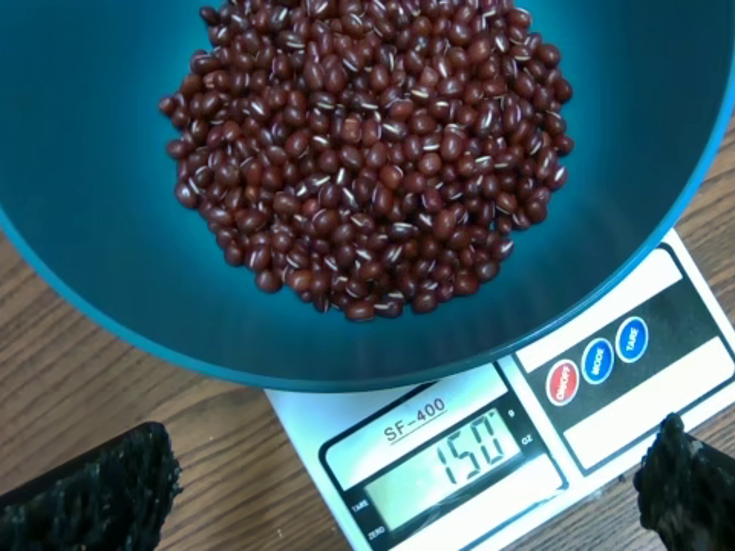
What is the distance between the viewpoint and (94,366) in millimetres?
205

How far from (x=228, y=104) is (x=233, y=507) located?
14.3 cm

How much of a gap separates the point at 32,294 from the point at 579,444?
0.218m

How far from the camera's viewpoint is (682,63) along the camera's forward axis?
10.6cm

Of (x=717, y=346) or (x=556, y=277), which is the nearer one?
(x=556, y=277)

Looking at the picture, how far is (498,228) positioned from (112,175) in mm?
110

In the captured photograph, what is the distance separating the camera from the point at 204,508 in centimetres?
19.1

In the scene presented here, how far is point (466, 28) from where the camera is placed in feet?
0.493

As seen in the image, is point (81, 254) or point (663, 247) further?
point (663, 247)

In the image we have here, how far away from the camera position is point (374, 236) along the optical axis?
14.3 cm

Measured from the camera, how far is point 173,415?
0.198m

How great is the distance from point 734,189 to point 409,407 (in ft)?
0.510

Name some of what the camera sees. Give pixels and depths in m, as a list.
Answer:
- beans [371,153]: 0.142 m
- display [472,450]: 0.165 m
- scale [646,400]: 0.162 m
- bowl [65,230]: 0.115 m

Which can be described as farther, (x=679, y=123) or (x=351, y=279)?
(x=351, y=279)

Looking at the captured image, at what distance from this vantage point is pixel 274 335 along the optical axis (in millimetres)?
123

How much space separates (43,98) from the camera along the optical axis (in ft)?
0.422

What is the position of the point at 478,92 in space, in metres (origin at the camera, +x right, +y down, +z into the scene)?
(0.033, -0.054, 0.145)

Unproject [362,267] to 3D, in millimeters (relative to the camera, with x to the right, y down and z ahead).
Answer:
(-1, -2, 142)
